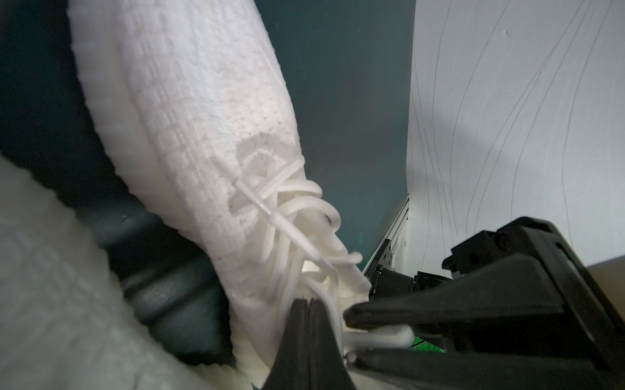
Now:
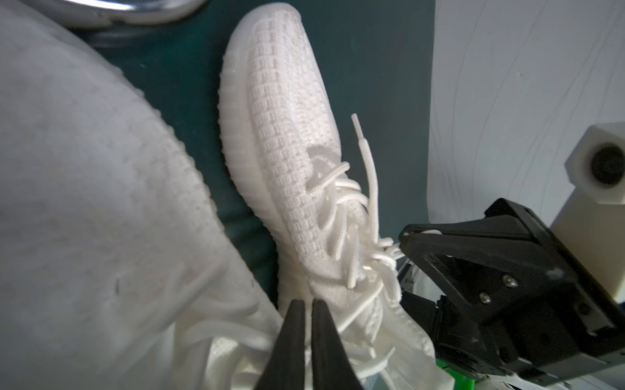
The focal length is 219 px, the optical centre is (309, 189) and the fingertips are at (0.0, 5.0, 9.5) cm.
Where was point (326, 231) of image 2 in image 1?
[262, 269]
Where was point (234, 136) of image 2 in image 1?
[113, 130]
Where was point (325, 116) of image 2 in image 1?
[270, 89]
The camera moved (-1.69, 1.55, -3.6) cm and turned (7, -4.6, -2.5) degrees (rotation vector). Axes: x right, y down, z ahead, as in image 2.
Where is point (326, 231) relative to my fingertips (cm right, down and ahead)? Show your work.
Same point in image 1: (262, 269)
Lens distortion: small
Without the rotation = (262, 269) rotated by (-7, 4.6, 2.5) degrees = (274, 298)
Parallax in y = 298 − 231 = 67 px
Pixels from centre = 298 − 189 = 109 px
Depth = (focal length × move down − pixels from centre × move ahead) ÷ parallax = (219 × 1.55 − 109 × (-3.6)) ÷ 67 = (339.45 − (-392.4)) ÷ 67 = 731.85 ÷ 67 = 10.9 cm
Right of the camera = (x − centre x) × depth ÷ focal length = (326 − 309) × 10.9 ÷ 219 = 0.8 cm
Down from the camera = (y − centre y) × depth ÷ focal length = (231 − 189) × 10.9 ÷ 219 = 2.1 cm
From the fingertips = (right, down, depth) − fingertips = (0.8, 2.1, 10.9) − (0.0, 5.0, 9.5) = (0.8, -2.9, 1.4) cm
Between the fingers? no
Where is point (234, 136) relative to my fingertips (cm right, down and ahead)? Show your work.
Same point in image 1: (113, 130)
Lens distortion: small
Without the rotation = (113, 130) rotated by (-7, 4.6, 2.5) degrees = (149, 153)
Parallax in x = 149 − 234 = -85 px
Pixels from centre = 149 − 309 = -160 px
Depth = (focal length × move right − pixels from centre × move ahead) ÷ parallax = (219 × (-1.69) − (-160) × (-3.6)) ÷ (-85) = (-370.11 − 576) ÷ (-85) = -946.11 ÷ (-85) = 11.1 cm
Right of the camera ≈ -3.8 cm
Down from the camera ≈ -2.5 cm
From the fingertips = (right, down, depth) − fingertips = (-3.8, -2.5, 11.1) − (0.0, 5.0, 9.5) = (-3.8, -7.5, 1.6) cm
Between the fingers? no
